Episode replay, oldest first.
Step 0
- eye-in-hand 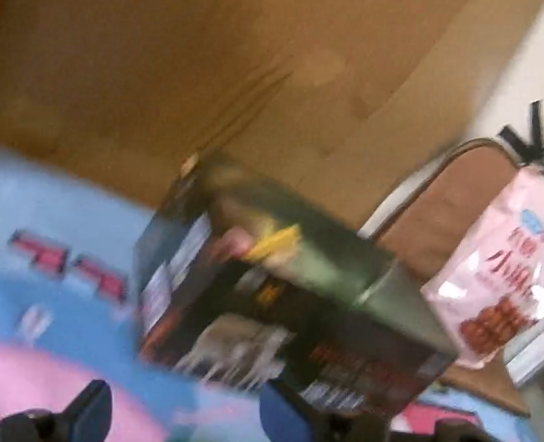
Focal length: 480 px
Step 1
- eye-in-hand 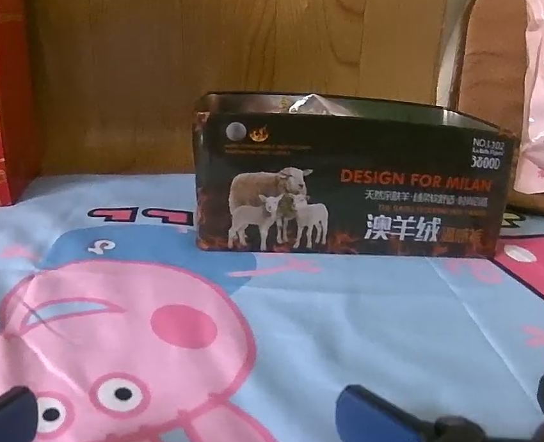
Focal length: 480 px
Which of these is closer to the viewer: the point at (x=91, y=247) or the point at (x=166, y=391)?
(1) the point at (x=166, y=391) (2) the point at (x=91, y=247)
(1) the point at (x=166, y=391)
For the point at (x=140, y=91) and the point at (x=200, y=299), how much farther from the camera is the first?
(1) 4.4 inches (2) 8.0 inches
(2) 8.0 inches
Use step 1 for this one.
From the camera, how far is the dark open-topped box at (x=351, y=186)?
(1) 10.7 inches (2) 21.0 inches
(1) 10.7 inches
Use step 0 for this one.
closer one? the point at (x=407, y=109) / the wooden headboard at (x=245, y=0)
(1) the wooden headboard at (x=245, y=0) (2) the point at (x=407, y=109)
(1) the wooden headboard at (x=245, y=0)
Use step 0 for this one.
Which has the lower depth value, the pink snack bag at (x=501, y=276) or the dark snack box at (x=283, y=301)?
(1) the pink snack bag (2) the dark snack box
(2) the dark snack box
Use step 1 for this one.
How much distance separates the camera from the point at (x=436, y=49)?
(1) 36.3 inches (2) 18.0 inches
(2) 18.0 inches
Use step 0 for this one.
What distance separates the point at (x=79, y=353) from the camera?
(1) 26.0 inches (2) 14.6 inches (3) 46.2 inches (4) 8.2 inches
(4) 8.2 inches
